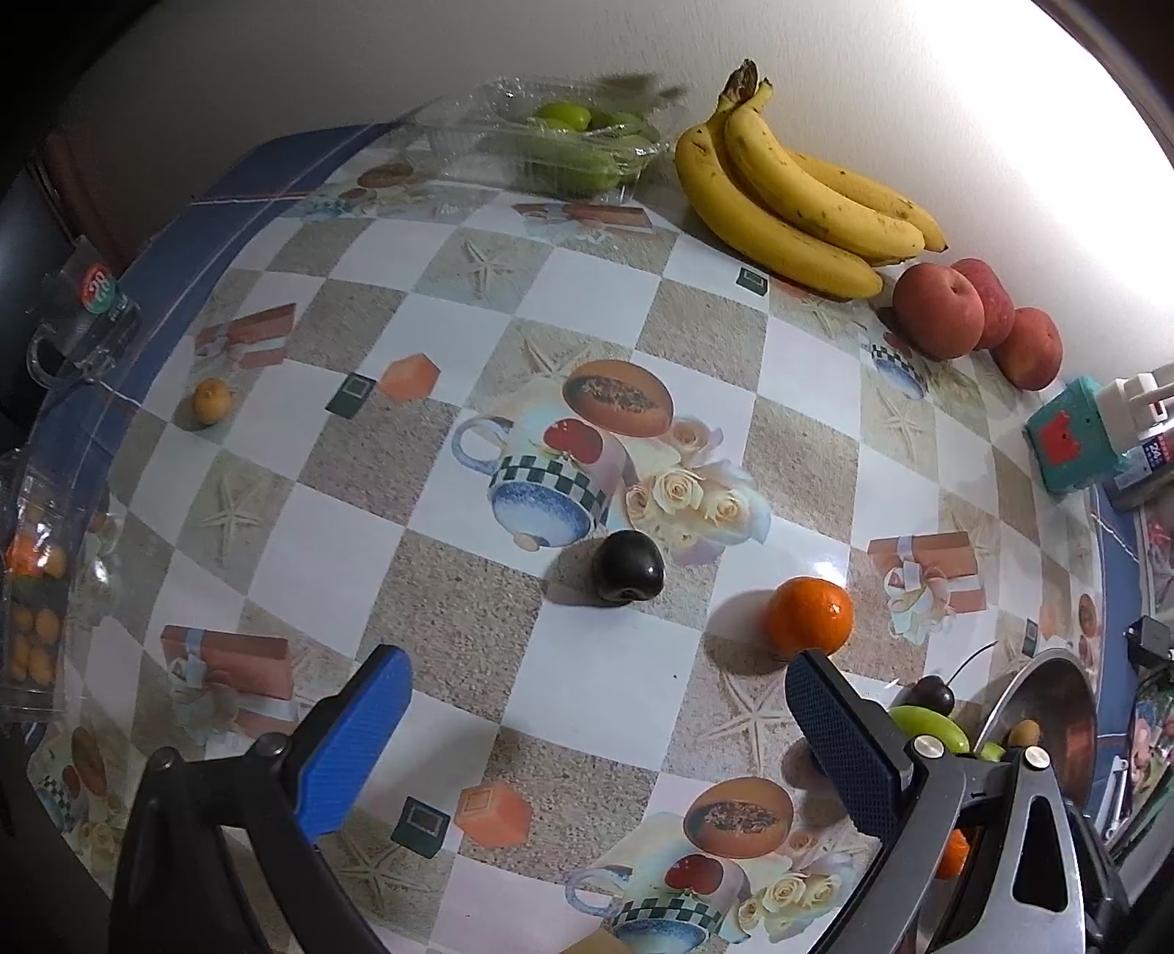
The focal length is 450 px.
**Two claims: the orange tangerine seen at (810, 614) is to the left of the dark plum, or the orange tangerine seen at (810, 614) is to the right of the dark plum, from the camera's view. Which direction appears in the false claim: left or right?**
Left

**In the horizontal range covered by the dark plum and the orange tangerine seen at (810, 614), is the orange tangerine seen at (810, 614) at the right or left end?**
Right

